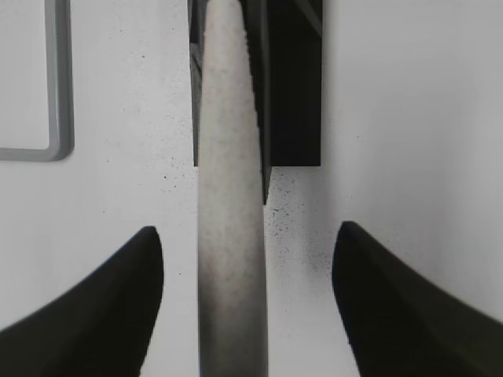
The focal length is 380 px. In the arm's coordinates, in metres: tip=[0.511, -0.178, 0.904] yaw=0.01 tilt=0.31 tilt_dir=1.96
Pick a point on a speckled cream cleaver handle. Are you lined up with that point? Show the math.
Speckled cream cleaver handle: at (231, 257)
Going straight down, the gripper lands at: (249, 254)
Error right in the image ≈ -0.003 m
Error up in the image ≈ 0.007 m
Image right, in the arm's axes = (cos(yaw), sin(yaw)) = (cos(0.01), sin(0.01)) = (1.000, 0.010)
Image up, in the arm's axes = (-sin(yaw), cos(yaw)) = (-0.010, 1.000)
Move = error right × image right + error up × image up = -0.003 × (1.000, 0.010) + 0.007 × (-0.010, 1.000) = (-0.003, 0.007) m
Target = tip + move = (0.511, -0.178) + (-0.003, 0.007) = (0.508, -0.171) m
Distance to move = √((-0.003)² + 0.007²) = 0.008 m
Lined up (within 0.02 m)? 0.008 < 0.02, so yes
